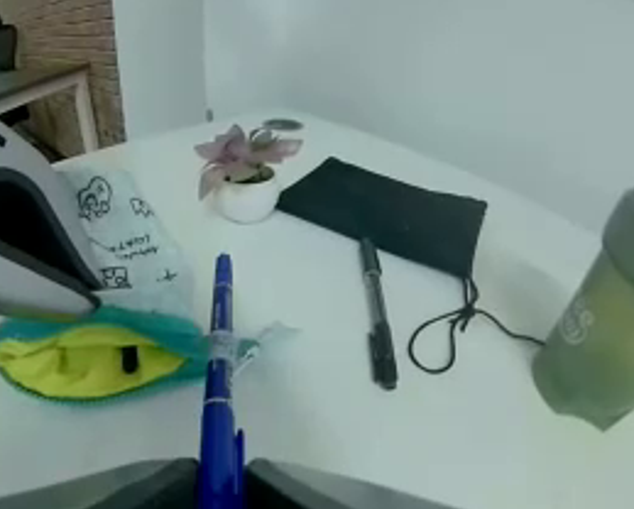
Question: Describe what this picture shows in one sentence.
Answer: A gripper holds a blue pen over a white table with a small potted plant, a black drawstring pouch, a dark pen, a green bottle and an open teal and yellow pouch on it.

Question: Depth to the blue pen at (219,395), please. Report lengths in centimeters. Just the number.
Answer: 12.8

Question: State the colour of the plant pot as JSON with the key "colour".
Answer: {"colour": "white"}

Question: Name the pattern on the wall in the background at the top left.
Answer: Brick pattern

